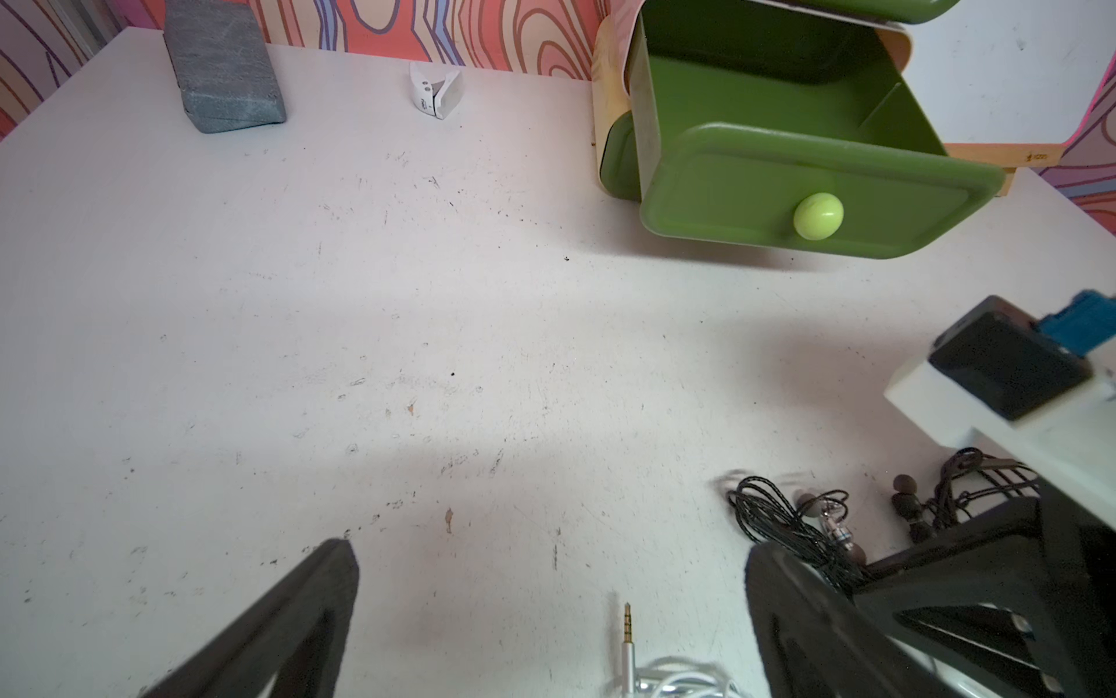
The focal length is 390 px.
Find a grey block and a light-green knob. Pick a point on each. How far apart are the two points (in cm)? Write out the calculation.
Grey block: pixel (211, 35), depth ≈ 34.1 cm
Light-green knob: pixel (819, 214), depth ≈ 21.5 cm
Gap across the image ≈ 48.7 cm
Depth gap = 34.1 - 21.5 = 12.6 cm
Total distance = √(gap across the image² + depth gap²) = √(48.7² + 12.6²) = 50.3 cm
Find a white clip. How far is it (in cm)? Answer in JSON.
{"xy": [436, 98], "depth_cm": 37.4}
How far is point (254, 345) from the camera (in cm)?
23.0
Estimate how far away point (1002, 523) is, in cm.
16.5
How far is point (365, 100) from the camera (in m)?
0.38
